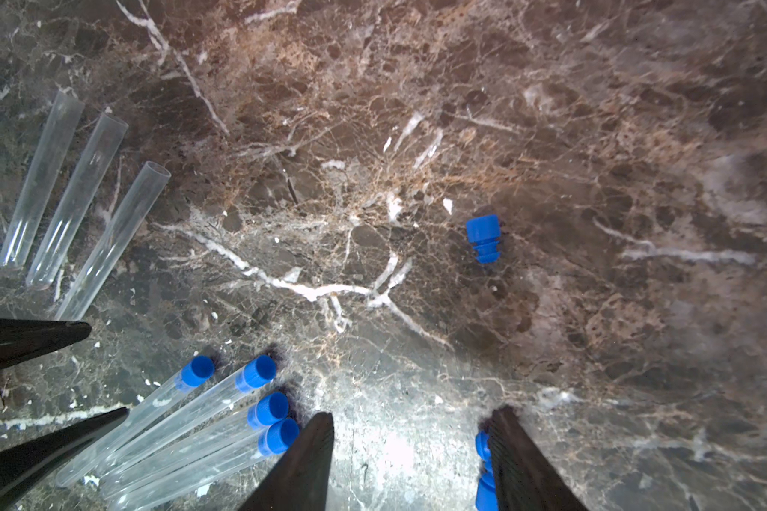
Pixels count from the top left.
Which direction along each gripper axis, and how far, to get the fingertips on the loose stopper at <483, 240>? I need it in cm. Right 3.6cm, then up 3.5cm, then forward 6.5cm
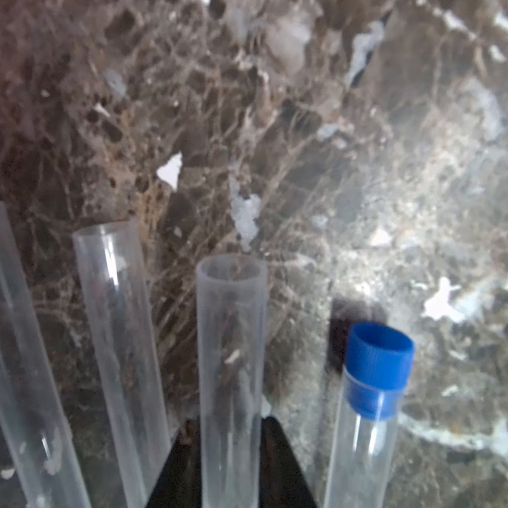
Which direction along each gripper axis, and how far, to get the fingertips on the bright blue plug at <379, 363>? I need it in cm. Right 3.6cm, then up 2.4cm, then back 0.0cm
